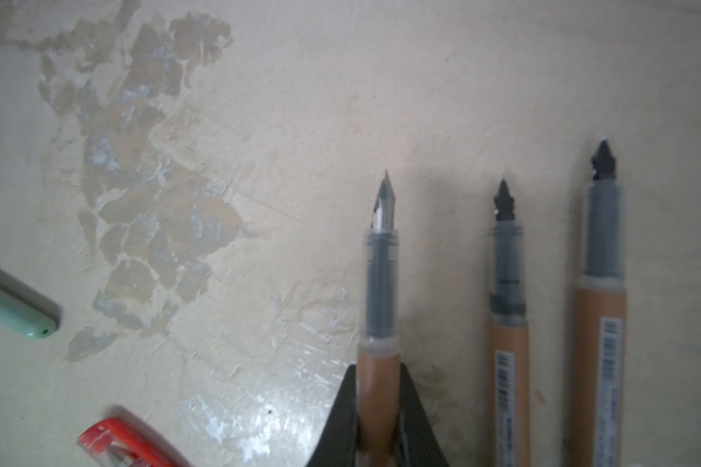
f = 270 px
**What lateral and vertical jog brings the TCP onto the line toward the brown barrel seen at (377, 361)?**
right by 0.1 in; up by 1.1 in

